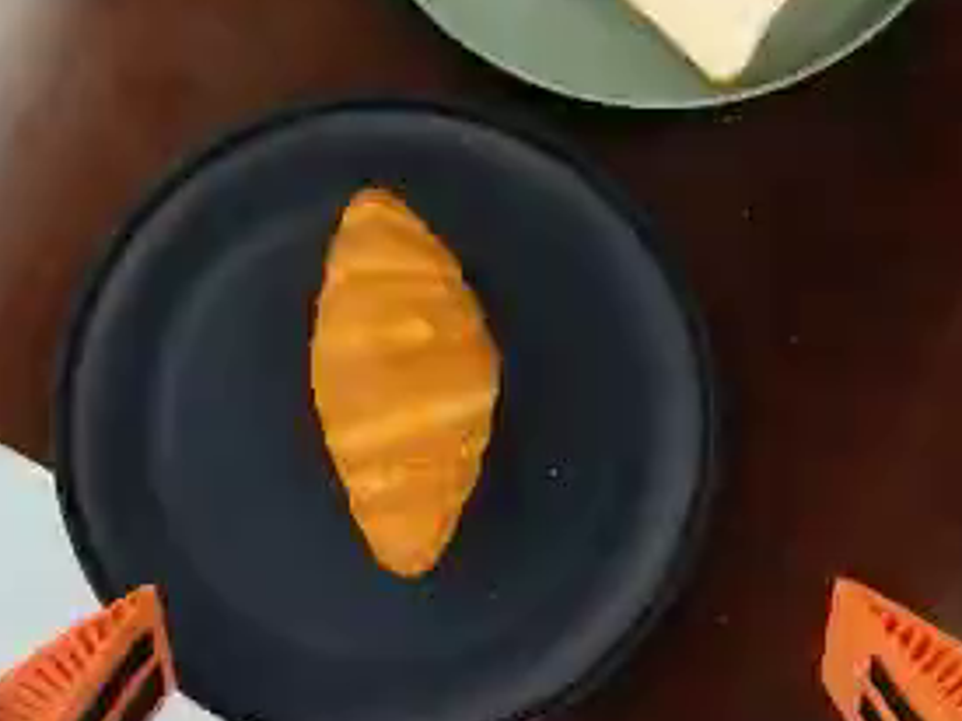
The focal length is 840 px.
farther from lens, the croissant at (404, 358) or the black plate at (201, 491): the black plate
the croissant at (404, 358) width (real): 2.6 in
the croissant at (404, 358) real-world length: 5.3 in
